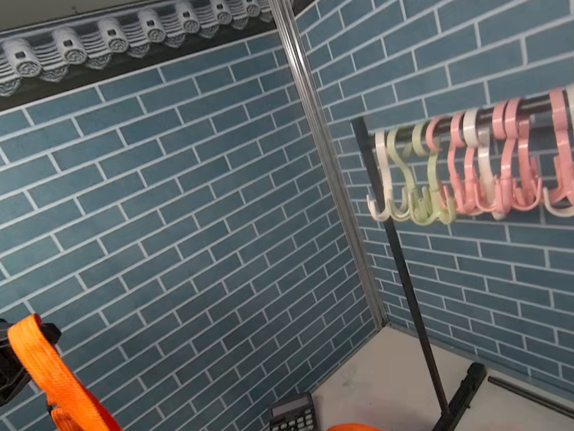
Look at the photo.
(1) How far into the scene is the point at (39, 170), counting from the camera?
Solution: ~657 mm
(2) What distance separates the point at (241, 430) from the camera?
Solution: ~879 mm
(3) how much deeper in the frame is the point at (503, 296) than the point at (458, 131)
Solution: ~290 mm
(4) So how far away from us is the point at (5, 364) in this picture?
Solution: ~335 mm
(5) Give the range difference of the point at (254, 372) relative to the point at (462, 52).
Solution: ~304 mm
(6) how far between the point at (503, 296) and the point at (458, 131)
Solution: ~456 mm
